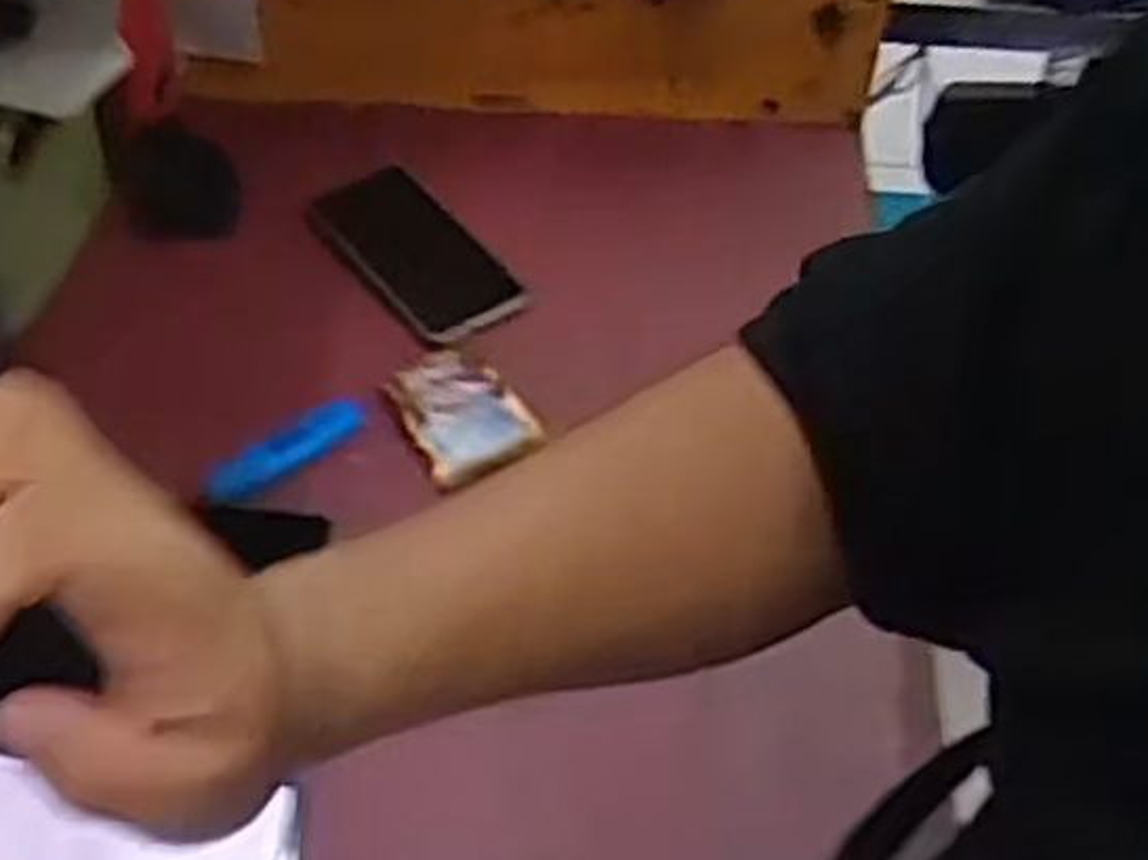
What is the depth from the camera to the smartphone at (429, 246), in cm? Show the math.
Edges: (342, 184), (488, 328)
Real size across the line of sight ≈ 13.4 cm
Size in the image = √((488 − 342)² + (328 − 184)²) = 205 px
Focal length ≈ 1490 px
Depth = focal length × real size ÷ size in the image = 1490 × 13.4 ÷ 205 = 97.4 cm
